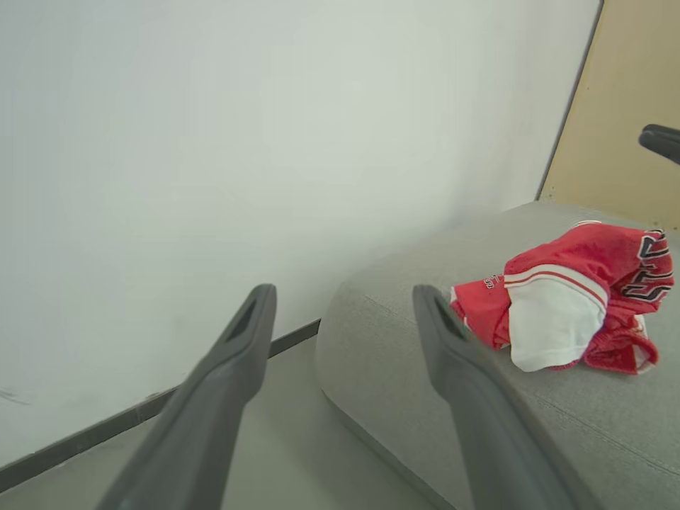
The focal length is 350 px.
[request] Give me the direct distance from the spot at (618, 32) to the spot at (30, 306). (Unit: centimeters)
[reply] 204.3cm
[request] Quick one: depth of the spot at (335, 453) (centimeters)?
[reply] 69.4cm
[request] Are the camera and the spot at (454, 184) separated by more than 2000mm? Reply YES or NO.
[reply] NO
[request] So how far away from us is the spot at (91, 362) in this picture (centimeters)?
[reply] 61.0cm
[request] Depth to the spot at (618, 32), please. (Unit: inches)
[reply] 52.1in
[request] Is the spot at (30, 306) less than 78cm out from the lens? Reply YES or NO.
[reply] YES
